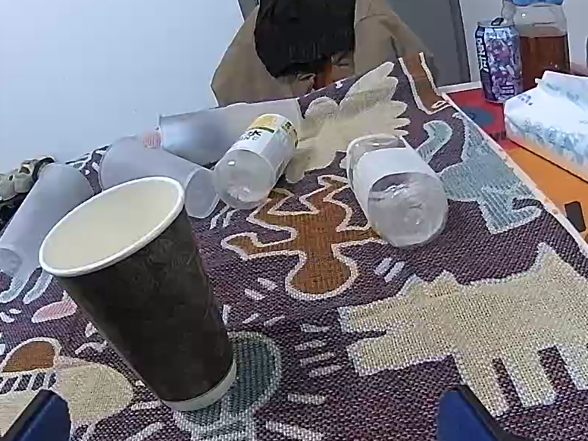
**If the image were rotated by four quarter turns, would the patterned cup sit on the left or right?**
left

**Would cropping away the right half of the photo leave the patterned cup in it?**
yes

**Scanning sideways across the image, starting from which edge, right or left, would the tissue box seen at <569, 121> turn up later?**
left

**In a Cartesian frame with y pointing up over the image, would subtracting the y of the bottle seen at <253, 162> from the y of the patterned cup give a negative or positive number?**
negative

